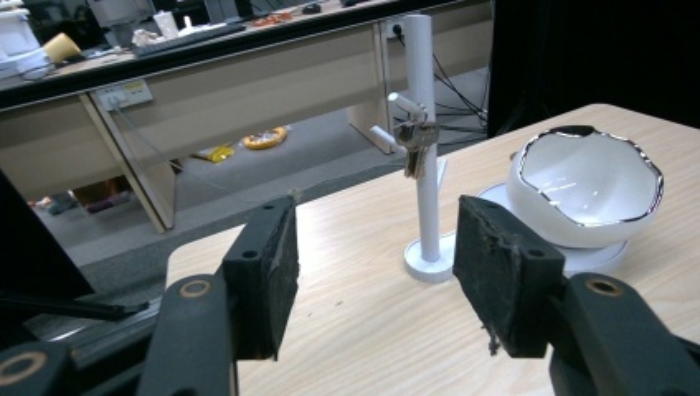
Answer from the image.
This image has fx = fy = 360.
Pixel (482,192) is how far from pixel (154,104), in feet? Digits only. 4.5
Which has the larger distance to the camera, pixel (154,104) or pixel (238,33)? pixel (154,104)
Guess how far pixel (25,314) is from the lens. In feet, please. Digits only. 4.0
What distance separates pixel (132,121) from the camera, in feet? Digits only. 4.6
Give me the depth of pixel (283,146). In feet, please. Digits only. 7.3
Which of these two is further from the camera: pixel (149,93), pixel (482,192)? pixel (149,93)
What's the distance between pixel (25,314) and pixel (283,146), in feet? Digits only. 4.7
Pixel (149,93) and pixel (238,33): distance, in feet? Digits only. 1.6
